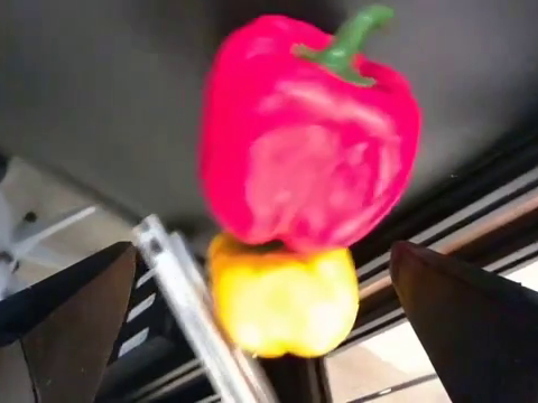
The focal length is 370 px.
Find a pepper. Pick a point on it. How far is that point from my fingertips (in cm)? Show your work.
Where the fingertips would meet: pixel (273, 264), depth ~ 10.9 cm
Pepper: pixel (312, 112), depth ~ 11.6 cm
Forward = object depth - fingertip depth = 11.6 - 10.9 = 0.7 cm
Right of the fingertips ~ 1.3 cm
Down from the fingertips ~ -4.7 cm
Distance = sqrt(forward**2 + right**2 + down**2) = sqrt(0.7**2 + 1.3**2 + (-4.7)**2) = 4.9 cm
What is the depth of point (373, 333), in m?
0.274
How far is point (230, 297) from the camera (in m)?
0.179
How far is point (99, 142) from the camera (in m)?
0.202
